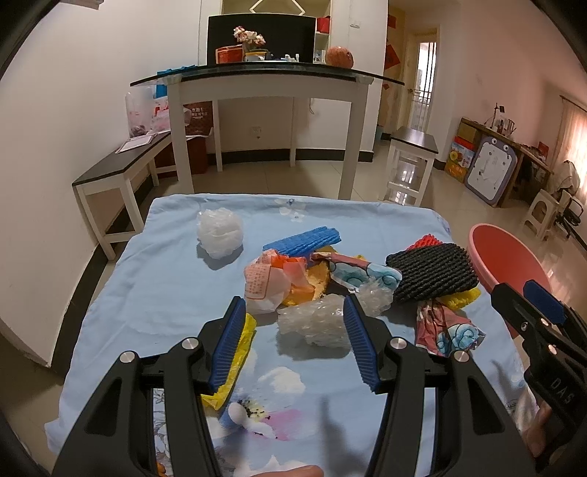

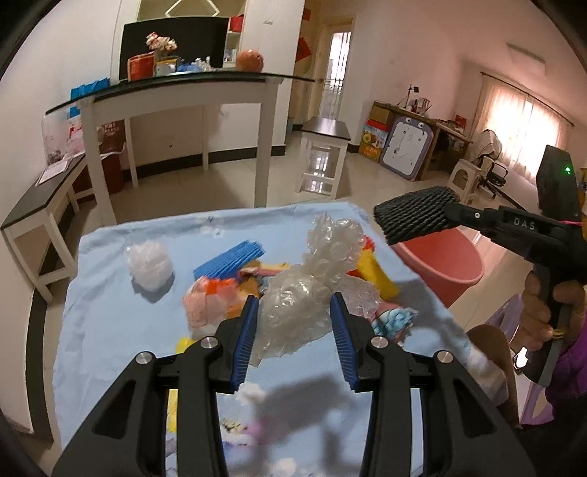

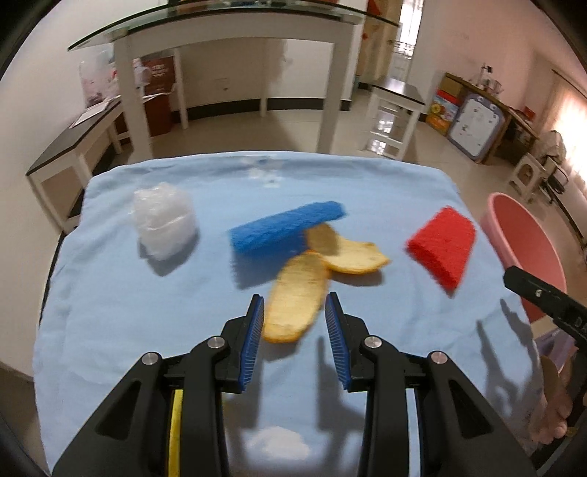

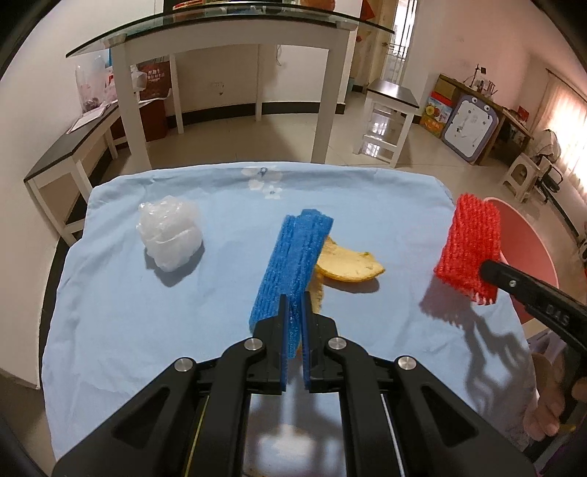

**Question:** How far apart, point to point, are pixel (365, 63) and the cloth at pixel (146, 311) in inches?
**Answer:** 145.7 inches

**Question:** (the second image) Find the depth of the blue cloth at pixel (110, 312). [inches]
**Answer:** 8.0 inches

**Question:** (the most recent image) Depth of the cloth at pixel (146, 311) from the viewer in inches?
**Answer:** 6.2 inches

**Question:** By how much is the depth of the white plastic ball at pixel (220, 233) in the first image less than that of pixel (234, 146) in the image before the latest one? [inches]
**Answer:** 37.7 inches

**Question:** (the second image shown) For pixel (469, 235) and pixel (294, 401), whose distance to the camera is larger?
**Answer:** pixel (469, 235)

